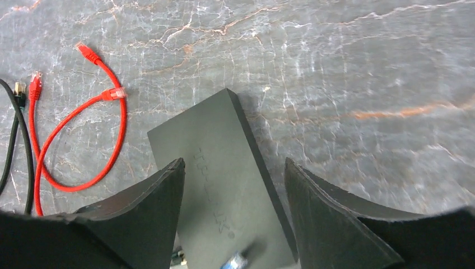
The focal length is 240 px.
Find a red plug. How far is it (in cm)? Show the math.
Position in the image: (35, 83)
Opposite edges: (34, 100), (36, 71)
Span in pixels = sqrt((36 - 34)^2 + (100 - 71)^2) = 29 px
True span ≈ 4.6 cm
Distance from the camera = focal length * true span / span in pixels = 240 * 4.6 / 29 = 38.1 cm
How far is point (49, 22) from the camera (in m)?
0.38
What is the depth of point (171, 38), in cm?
28.1
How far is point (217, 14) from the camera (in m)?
0.26
